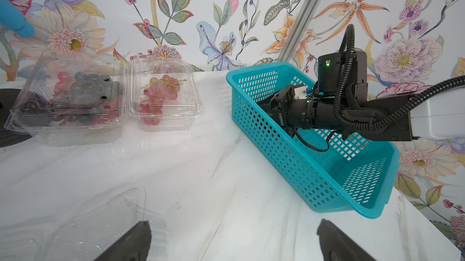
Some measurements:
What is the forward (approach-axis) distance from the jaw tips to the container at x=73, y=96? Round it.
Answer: 19 centimetres
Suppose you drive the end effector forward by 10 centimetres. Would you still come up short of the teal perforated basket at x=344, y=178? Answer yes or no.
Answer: Yes
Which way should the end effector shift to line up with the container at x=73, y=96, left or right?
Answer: Left
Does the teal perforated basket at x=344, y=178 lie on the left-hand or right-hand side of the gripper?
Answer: Right
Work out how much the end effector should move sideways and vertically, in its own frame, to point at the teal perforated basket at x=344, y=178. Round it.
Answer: Right: 26 centimetres; down: 19 centimetres
